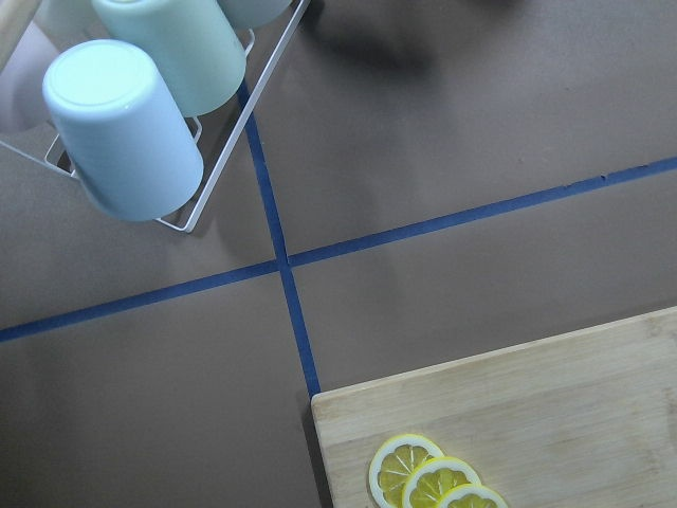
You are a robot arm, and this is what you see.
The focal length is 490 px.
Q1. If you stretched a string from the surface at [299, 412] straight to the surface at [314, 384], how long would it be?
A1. ~24 mm

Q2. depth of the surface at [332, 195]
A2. ~405 mm

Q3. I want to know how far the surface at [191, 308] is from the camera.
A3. ~397 mm

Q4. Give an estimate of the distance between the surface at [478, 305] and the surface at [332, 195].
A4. ~147 mm

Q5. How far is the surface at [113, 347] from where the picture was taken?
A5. ~396 mm

